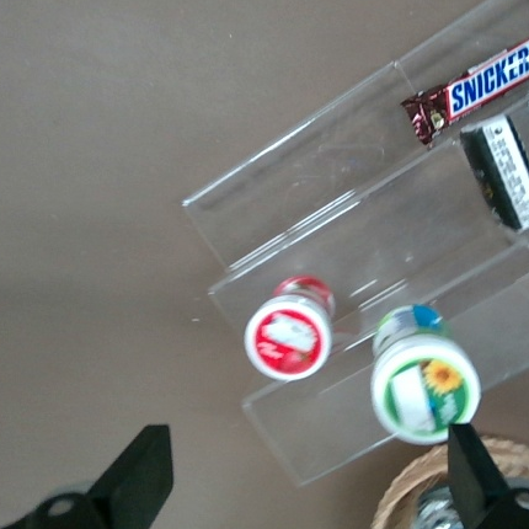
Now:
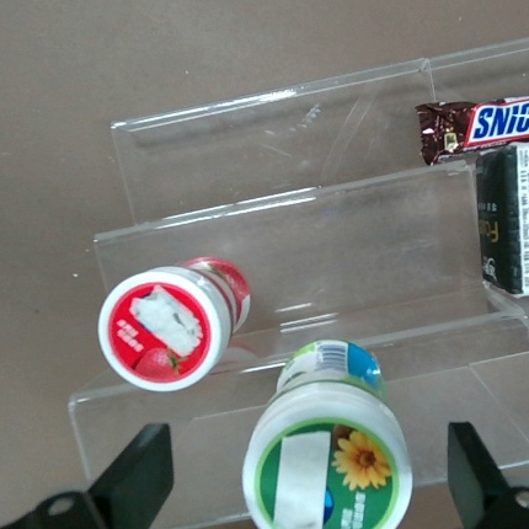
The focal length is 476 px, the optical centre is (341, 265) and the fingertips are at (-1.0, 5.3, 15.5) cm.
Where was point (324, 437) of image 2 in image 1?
[415, 370]
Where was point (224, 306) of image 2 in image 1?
[322, 310]
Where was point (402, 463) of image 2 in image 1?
[468, 369]
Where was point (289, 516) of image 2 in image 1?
[412, 419]
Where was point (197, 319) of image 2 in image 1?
[308, 325]
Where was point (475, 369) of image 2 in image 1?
[507, 292]
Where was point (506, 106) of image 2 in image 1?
[470, 77]
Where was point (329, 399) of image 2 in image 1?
[410, 347]
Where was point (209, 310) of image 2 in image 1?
[314, 316]
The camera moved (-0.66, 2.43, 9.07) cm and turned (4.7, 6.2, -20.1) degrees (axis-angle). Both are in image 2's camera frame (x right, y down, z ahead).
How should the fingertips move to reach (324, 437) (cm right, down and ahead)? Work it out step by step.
In image 1: (415, 370)
Lens distortion: small
Without the rotation = (415, 370) rotated by (-4.7, -6.2, 20.1) degrees = (317, 421)
Shift in y = 421 - 437 = -16 px
Pixels from centre = 421 - 265 = 156 px
Depth = (focal length * move down - pixels from centre * move ahead) / shift = (476 * 2.43 - 156 * 9.07) / (-16) = (1156.68 - 1414.92) / (-16) = -258.24 / (-16) = 16.1 cm
Right of the camera = (x - centre x) * depth / focal length = (324 - 341) * 16.1 / 476 = -0.6 cm
Down from the camera = (y - centre y) * depth / focal length = (437 - 265) * 16.1 / 476 = 5.8 cm
From the fingertips = (right, down, depth) - fingertips = (-0.6, 5.8, 16.1) - (-1.0, 5.3, 15.5) = (0.4, 0.5, 0.6) cm
Would closing now pinch that exact spot? yes
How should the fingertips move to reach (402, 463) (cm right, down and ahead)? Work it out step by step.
In image 1: (468, 369)
Lens distortion: small
Without the rotation = (468, 369) rotated by (-4.7, -6.2, 20.1) degrees = (367, 437)
Shift in x = 367 - 402 = -35 px
Pixels from centre = 367 - 341 = 26 px
Depth = (focal length * move right - pixels from centre * move ahead) / shift = (476 * (-0.66) - 26 * 9.07) / (-35) = (-314.16 - 235.82) / (-35) = -549.98 / (-35) = 15.7 cm
Right of the camera = (x - centre x) * depth / focal length = (402 - 341) * 15.7 / 476 = 2.0 cm
Down from the camera = (y - centre y) * depth / focal length = (463 - 265) * 15.7 / 476 = 6.5 cm
From the fingertips = (right, down, depth) - fingertips = (2.0, 6.5, 15.7) - (-1.0, 5.3, 15.5) = (3.0, 1.2, 0.2) cm
Would closing now pinch that exact spot? maybe
